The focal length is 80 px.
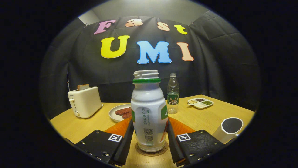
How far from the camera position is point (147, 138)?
9.7cm

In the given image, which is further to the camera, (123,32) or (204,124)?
(123,32)

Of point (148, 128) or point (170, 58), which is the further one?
point (170, 58)

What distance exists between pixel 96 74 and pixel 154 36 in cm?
71.6

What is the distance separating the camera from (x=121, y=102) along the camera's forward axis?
626mm

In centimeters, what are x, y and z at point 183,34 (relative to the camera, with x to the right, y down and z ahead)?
(43.7, -81.7, 71.8)

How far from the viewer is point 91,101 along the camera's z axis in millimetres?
303

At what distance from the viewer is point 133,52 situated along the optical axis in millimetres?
620

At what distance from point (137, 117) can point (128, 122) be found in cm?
3.6

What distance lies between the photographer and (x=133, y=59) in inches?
24.64

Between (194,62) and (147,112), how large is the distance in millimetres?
916

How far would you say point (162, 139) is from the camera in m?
0.10

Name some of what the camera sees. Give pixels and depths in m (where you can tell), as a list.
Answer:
- wooden table [209, 119]: 0.217 m
- round coaster [151, 152]

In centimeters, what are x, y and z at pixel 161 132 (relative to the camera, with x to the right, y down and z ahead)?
(1.6, 8.1, 9.9)

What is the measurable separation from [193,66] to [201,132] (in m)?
0.87

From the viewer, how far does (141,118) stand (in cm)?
9.2

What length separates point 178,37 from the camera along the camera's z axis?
0.71 metres

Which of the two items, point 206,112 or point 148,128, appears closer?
point 148,128
